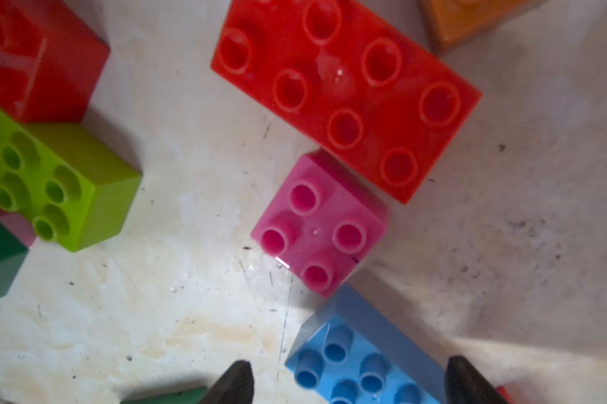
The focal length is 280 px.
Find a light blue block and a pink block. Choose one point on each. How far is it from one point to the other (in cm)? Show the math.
Light blue block: at (371, 393), depth ≈ 9.4 cm
Pink block: at (320, 222), depth ≈ 8.2 cm
Difference across the image ≈ 5.6 cm
Depth difference = 9.4 − 8.2 = 1.2 cm
Straight-line distance = √(difference across the image² + depth difference²) = √(5.6² + 1.2²) = 5.7 cm
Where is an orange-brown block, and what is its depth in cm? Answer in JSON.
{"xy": [474, 9], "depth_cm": 6.2}
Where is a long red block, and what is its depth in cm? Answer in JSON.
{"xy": [345, 82], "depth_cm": 6.9}
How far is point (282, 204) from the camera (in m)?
0.08
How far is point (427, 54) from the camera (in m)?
0.07
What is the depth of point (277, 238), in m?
0.09
